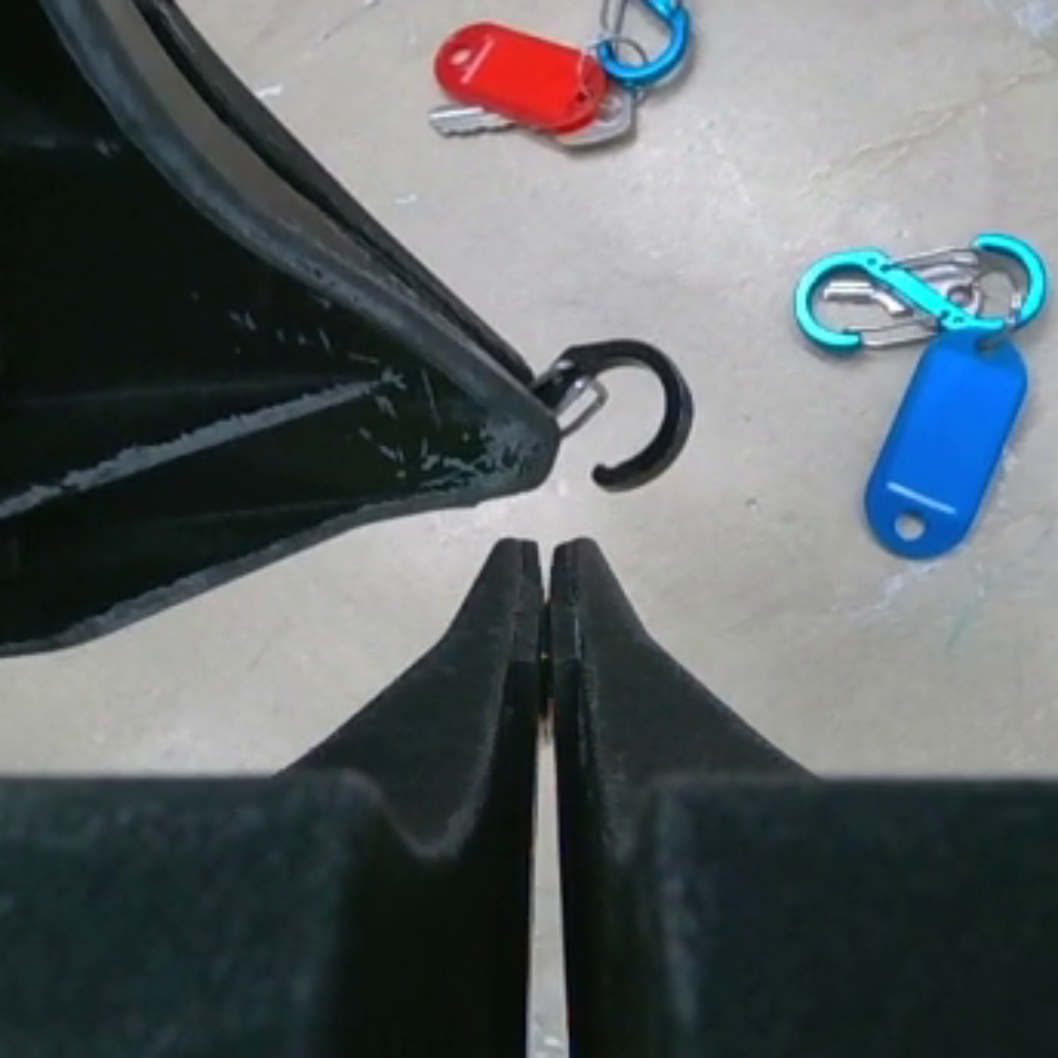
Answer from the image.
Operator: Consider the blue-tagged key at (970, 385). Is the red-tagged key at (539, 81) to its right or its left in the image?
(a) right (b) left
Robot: b
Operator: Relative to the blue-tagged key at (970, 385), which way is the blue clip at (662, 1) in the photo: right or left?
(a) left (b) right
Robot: a
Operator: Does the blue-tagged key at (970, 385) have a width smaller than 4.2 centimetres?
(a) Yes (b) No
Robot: a
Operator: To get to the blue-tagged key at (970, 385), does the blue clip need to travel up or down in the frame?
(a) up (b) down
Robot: b
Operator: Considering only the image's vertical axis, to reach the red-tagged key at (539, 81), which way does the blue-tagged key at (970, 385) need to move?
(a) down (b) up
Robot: b
